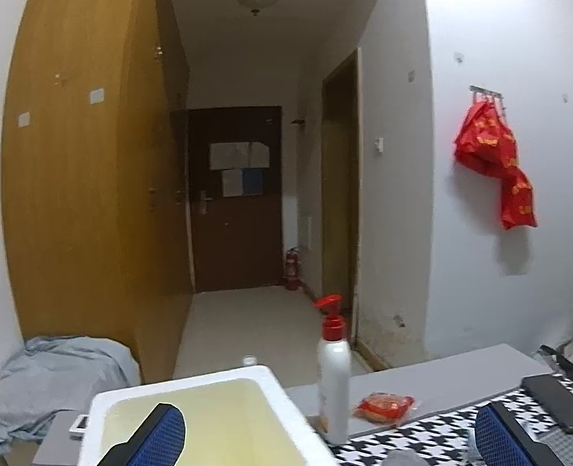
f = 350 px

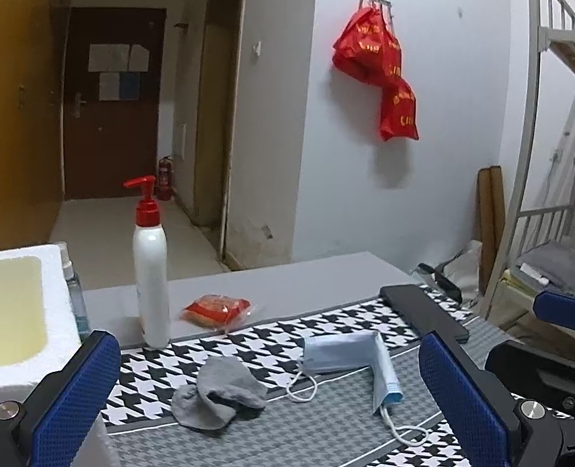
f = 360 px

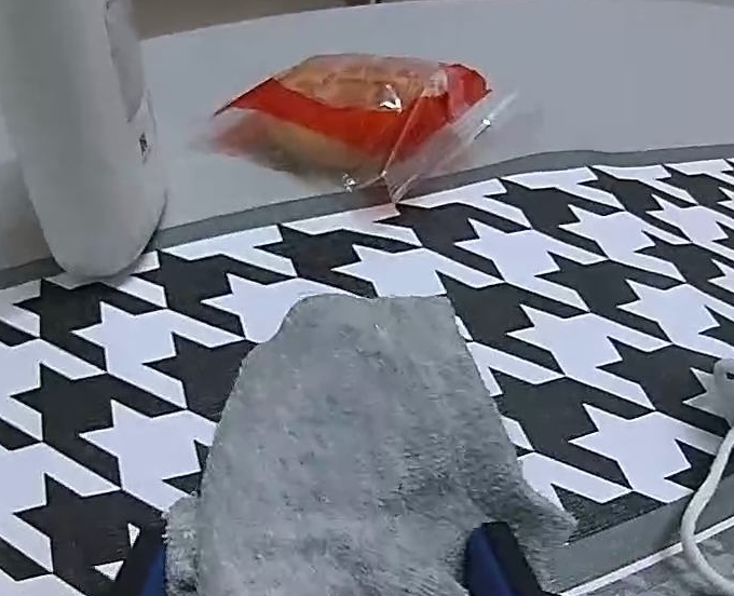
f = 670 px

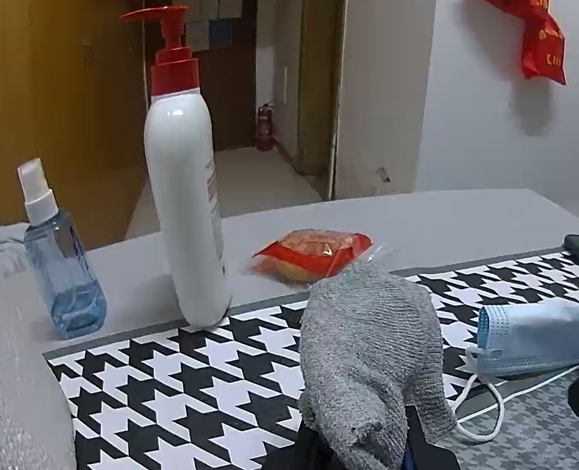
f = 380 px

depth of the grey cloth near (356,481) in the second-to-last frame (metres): 0.11
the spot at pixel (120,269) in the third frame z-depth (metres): 0.18
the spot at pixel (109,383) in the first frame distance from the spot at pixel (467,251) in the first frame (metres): 1.57
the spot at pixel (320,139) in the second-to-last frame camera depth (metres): 0.20
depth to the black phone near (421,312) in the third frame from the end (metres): 0.51
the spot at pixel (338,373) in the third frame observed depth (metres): 0.12
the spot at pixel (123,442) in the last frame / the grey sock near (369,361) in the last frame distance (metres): 0.15
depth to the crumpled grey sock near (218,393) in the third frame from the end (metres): 0.30
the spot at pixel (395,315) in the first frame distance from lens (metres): 1.74
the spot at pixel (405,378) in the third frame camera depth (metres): 0.12
